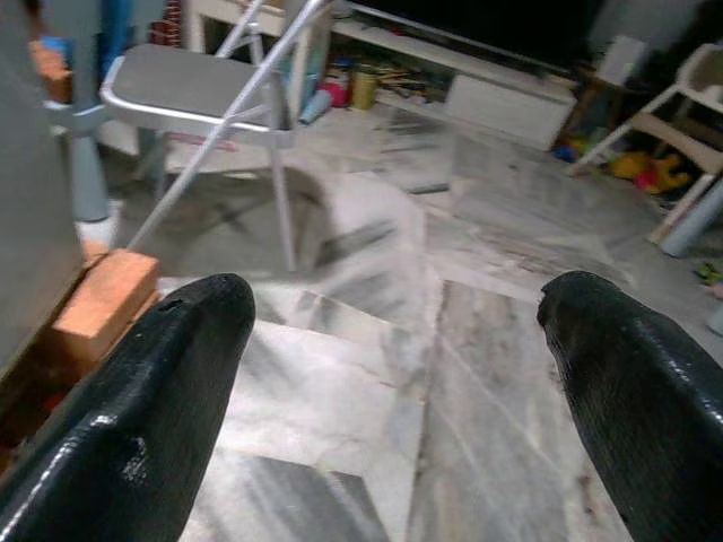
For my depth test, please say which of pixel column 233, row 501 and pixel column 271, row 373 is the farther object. pixel column 271, row 373
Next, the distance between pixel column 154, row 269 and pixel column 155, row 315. approx. 840 millimetres
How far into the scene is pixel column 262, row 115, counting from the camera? approx. 921 millimetres
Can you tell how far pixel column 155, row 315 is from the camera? approx. 74 millimetres
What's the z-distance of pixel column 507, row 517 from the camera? approx. 832 millimetres
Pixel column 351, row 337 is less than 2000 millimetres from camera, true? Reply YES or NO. YES
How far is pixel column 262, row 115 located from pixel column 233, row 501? approx. 713 millimetres
